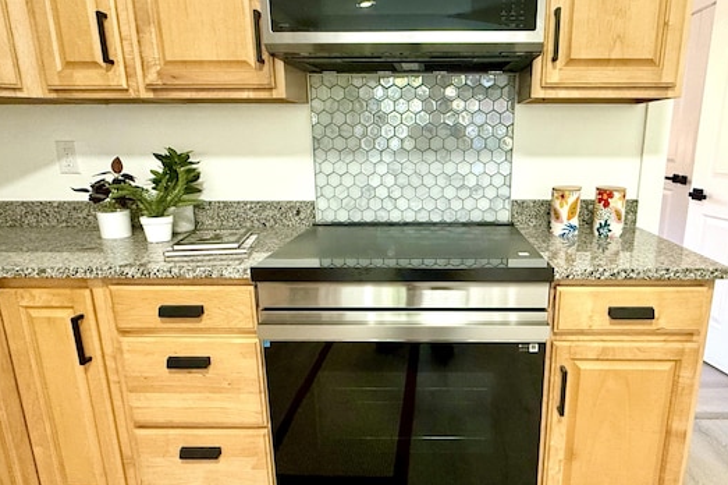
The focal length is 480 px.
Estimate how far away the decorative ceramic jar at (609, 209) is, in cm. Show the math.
Edges: (611, 185), (607, 238)
Real size ≈ 18.0 cm
Size in the image = sqrt((611 - 607)^2 + (238 - 185)^2) = 53 px
Depth = focal length * real size / size in the image = 480 * 18.0 / 53 = 163.0 cm
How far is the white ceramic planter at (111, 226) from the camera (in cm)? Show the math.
Edges: (97, 224), (131, 224)
Real size ≈ 11.4 cm
Size in the image = 131 - 97 = 34 px
Depth = focal length * real size / size in the image = 480 * 11.4 / 34 = 160.9 cm
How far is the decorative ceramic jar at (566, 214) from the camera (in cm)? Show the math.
Edges: (566, 185), (563, 237)
Real size ≈ 17.8 cm
Size in the image = sqrt((566 - 563)^2 + (237 - 185)^2) = 52 px
Depth = focal length * real size / size in the image = 480 * 17.8 / 52 = 164.3 cm
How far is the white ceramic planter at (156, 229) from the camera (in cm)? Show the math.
Edges: (139, 220), (173, 220)
Real size ≈ 11.0 cm
Size in the image = 173 - 139 = 34 px
Depth = focal length * real size / size in the image = 480 * 11.0 / 34 = 155.3 cm
